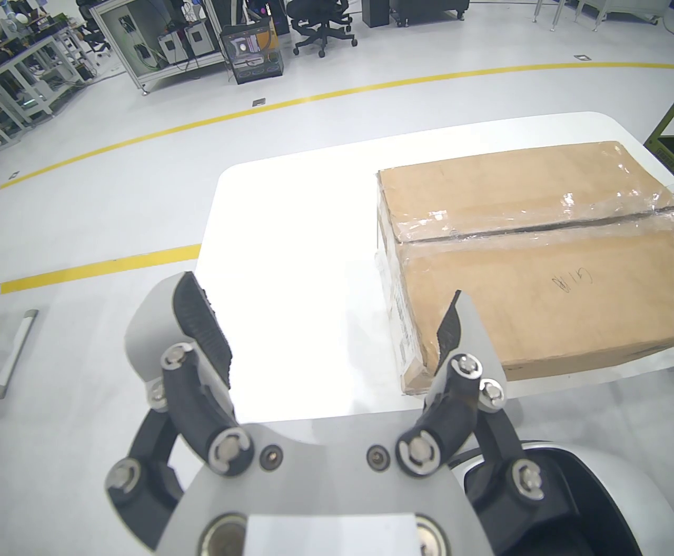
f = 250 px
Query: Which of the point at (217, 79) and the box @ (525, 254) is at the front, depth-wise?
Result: box @ (525, 254)
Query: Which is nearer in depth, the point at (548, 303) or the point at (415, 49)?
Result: point at (548, 303)
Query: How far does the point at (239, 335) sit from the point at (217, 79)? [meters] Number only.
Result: 3.34
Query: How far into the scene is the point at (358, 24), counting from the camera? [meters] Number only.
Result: 3.05
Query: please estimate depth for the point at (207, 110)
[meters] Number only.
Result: 2.24
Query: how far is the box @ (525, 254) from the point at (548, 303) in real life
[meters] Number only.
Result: 0.05
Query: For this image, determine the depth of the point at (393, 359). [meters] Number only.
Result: 0.34
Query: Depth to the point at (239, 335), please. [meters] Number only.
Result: 0.38
